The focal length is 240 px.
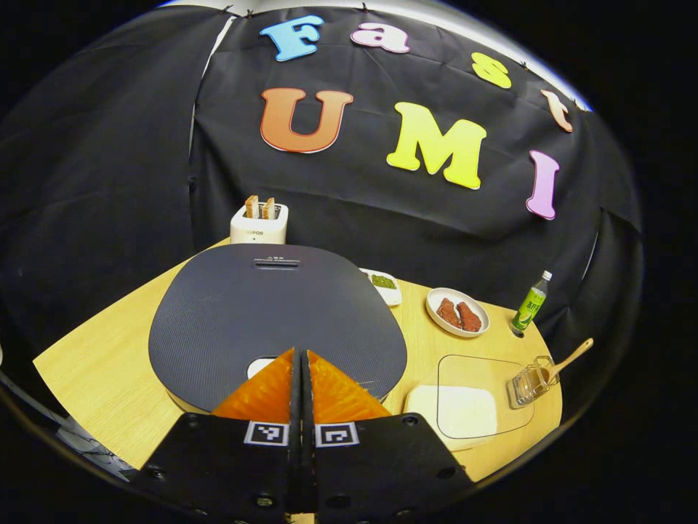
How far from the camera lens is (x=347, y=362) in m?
0.138

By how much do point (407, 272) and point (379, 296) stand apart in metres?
0.684

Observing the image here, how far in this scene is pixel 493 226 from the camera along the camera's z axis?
750mm

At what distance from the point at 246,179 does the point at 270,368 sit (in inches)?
31.21

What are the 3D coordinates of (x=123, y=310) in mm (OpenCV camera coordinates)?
(-432, 109, 281)

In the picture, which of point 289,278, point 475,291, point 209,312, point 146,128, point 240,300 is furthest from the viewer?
point 475,291

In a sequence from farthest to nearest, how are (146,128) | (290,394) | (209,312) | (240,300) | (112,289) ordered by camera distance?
(112,289) → (146,128) → (240,300) → (209,312) → (290,394)

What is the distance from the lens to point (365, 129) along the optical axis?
0.677 m

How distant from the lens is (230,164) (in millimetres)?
683

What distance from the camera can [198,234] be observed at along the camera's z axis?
79.6 cm

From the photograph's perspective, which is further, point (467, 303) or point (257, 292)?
point (467, 303)

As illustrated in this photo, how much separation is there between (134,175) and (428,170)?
3.293 ft

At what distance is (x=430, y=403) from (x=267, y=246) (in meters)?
0.351

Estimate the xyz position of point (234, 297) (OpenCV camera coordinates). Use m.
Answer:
(-0.091, 0.032, 0.167)

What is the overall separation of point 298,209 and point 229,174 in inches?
11.91

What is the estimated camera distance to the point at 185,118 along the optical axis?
1.711ft

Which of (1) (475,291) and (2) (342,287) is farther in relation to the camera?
(1) (475,291)

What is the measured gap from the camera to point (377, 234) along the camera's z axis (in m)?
0.819

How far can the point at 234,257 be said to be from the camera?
0.718ft

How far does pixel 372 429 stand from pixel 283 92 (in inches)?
37.29

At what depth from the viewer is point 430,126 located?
656mm

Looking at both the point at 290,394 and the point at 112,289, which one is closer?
the point at 290,394

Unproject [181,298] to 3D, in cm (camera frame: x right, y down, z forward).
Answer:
(-13.0, 3.3, 14.5)
